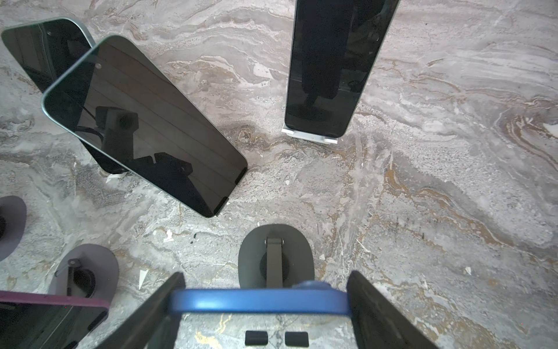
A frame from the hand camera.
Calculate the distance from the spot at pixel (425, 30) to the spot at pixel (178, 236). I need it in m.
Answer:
0.43m.
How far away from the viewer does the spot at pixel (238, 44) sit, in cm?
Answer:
31cm.
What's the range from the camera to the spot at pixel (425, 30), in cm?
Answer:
28cm.
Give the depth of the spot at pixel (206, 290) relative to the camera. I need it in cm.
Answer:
7cm.
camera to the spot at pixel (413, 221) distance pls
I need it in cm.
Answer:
21cm.
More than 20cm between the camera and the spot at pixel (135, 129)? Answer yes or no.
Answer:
No.
